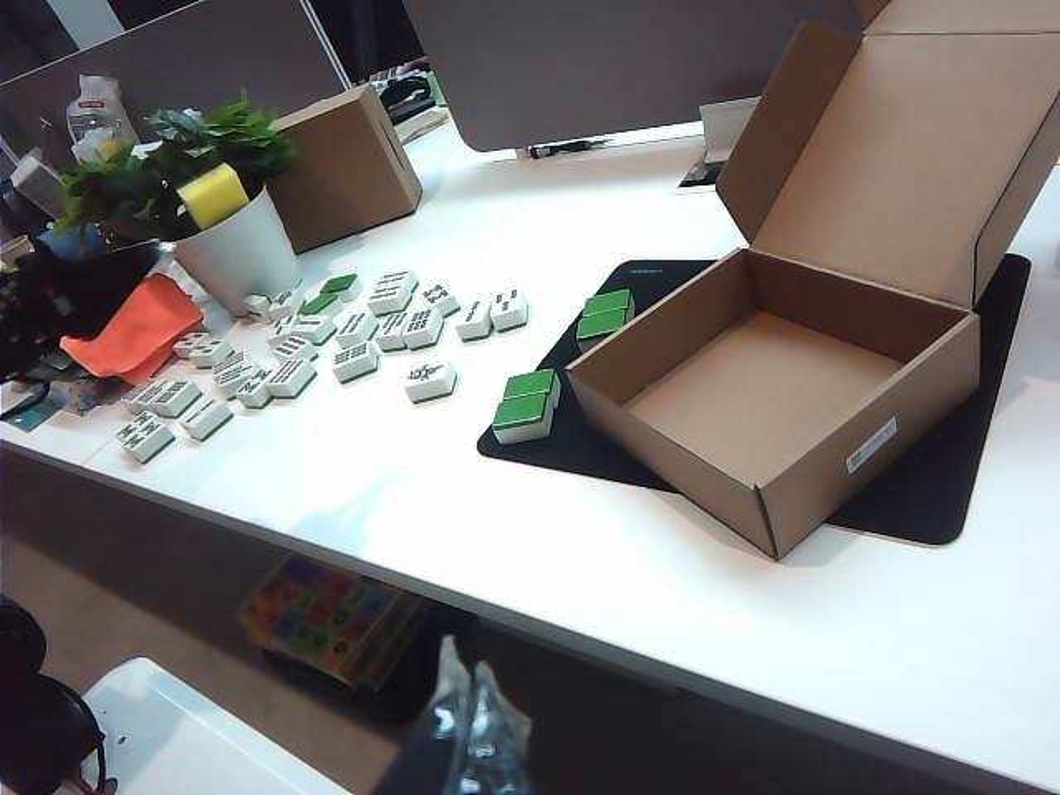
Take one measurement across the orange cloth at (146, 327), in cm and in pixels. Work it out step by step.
True size ≈ 15.7 cm
Edge pixels: (87, 371), (189, 297)
Size in pixels = √((189 − 87)² + (371 − 297)²) = 126 px
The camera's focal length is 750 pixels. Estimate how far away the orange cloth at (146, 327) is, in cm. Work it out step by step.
Depth = focal length × true size ÷ size in pixels = 750 × 15.7 ÷ 126 = 93.5 cm
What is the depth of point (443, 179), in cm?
120.9
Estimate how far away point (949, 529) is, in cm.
42.2
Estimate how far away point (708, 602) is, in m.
0.44
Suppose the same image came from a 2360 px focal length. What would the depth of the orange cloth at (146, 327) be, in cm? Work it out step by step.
Depth = focal length × true size ÷ size in pixels = 2360 × 15.7 ÷ 126 = 294.1 cm
